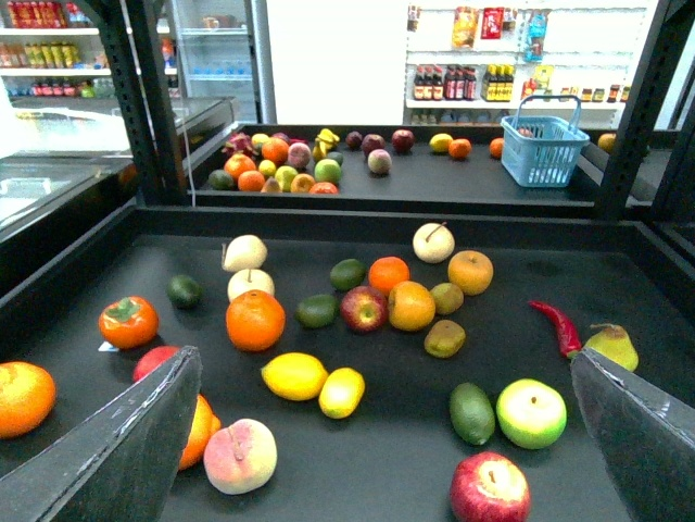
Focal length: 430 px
Horizontal centring requires the peach to move toward the right.
Going from the smaller long yellow fruit at pixel column 342, row 393 to the orange at pixel column 255, row 320 in camera left/right, up/down and forward/back terms: 14 centimetres to the left, 9 centimetres up and 10 centimetres forward.
The orange at pixel column 255, row 320 is the target; the vertical direction the peach needs to travel in the image is up.
